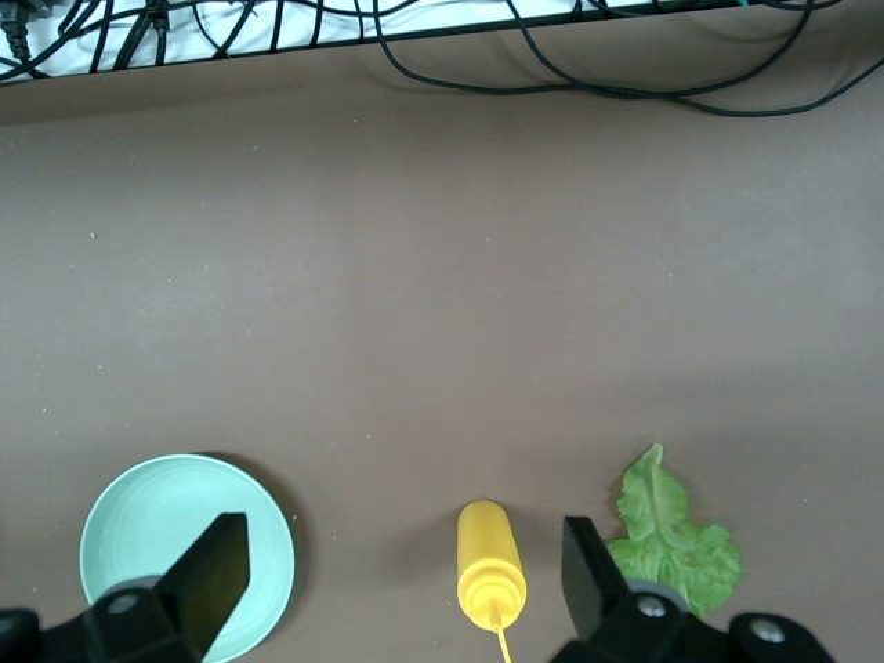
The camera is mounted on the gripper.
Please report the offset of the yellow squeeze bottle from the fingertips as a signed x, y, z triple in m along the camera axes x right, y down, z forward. [0.042, 0.108, 0.188]
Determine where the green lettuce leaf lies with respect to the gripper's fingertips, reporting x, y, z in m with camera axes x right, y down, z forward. [0.217, 0.140, 0.322]
